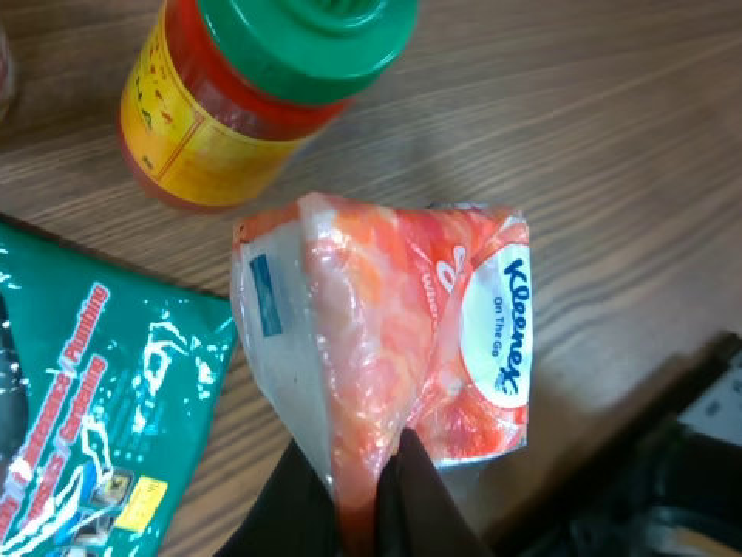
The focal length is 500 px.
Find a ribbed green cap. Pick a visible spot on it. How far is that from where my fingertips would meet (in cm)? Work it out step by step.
Where the fingertips would meet: at (351, 457), depth: about 9.5 cm
Ribbed green cap: at (309, 48), depth: about 11.7 cm
Ahead = object depth - fingertip depth = 11.7 - 9.5 = 2.2 cm
Right of the fingertips: about -1.0 cm
Down from the fingertips: about -8.7 cm
Distance = sqrt(ahead^2 + right^2 + down^2) = sqrt(2.2^2 + (-1.0)^2 + (-8.7)^2) = 9.0 cm
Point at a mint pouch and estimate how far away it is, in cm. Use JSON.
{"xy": [44, 358], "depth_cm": 18.6}
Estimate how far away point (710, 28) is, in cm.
38.8
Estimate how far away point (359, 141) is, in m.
0.26
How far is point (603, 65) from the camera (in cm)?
33.7
